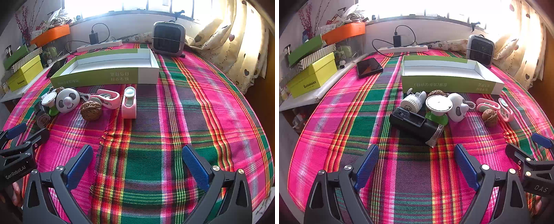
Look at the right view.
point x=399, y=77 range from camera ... 24.4 centimeters
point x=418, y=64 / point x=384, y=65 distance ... 11.4 centimeters
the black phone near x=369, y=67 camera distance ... 28.5 centimeters
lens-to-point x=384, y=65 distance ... 30.8 centimeters
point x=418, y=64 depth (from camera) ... 28.8 centimeters
